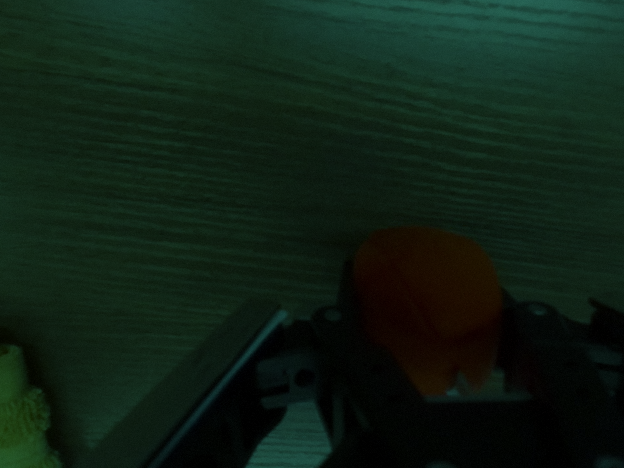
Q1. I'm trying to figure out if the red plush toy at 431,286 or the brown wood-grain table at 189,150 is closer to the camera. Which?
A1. Should be the red plush toy.

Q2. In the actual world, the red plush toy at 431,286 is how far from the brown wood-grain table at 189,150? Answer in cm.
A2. Estimated: 8.8 centimetres.

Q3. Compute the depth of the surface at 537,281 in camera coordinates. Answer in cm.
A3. 16.7 centimetres or so.

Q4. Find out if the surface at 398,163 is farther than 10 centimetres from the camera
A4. Yes

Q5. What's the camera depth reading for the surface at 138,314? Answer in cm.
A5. Maybe 17.2 centimetres.

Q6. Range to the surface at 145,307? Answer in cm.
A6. Maybe 17.1 centimetres.

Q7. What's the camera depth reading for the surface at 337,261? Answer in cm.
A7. About 16.6 centimetres from the camera.

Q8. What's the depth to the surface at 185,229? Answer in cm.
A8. The depth is 16.4 centimetres.

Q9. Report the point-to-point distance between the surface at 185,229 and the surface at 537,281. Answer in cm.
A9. Close to 12.5 centimetres.

